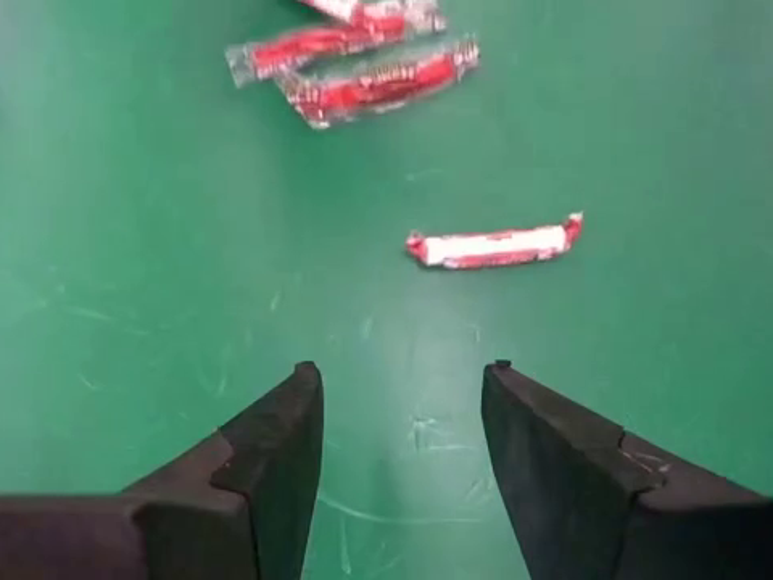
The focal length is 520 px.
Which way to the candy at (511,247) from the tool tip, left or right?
Right.
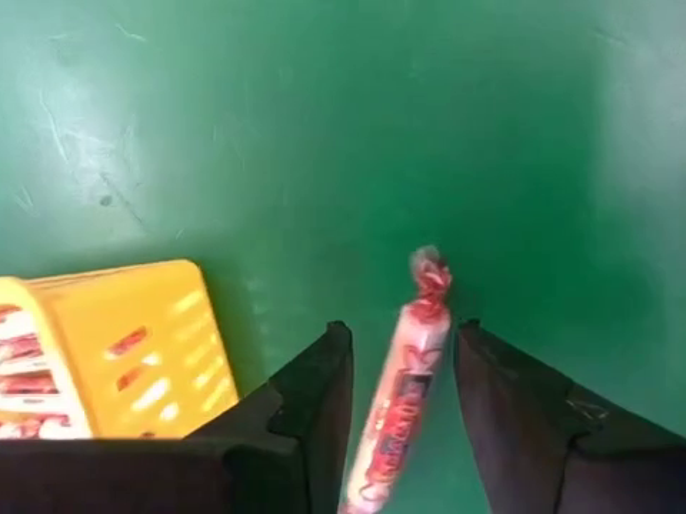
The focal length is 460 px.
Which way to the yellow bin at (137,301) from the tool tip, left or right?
Left.
